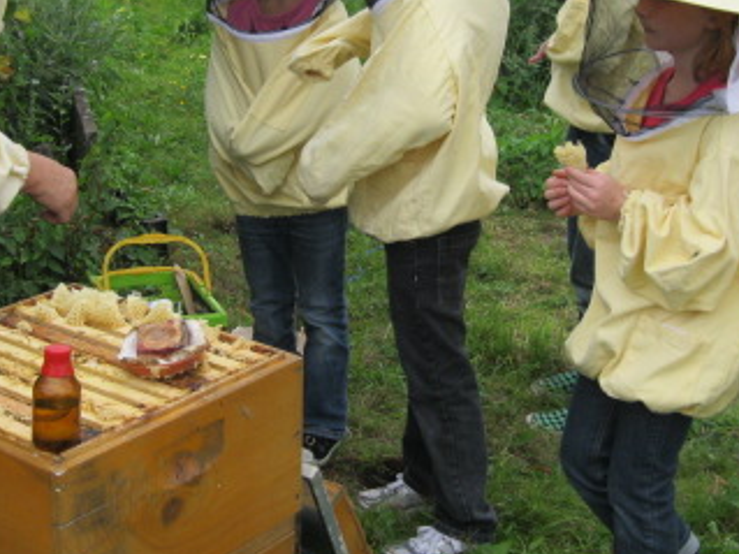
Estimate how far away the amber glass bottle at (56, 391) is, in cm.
194.5
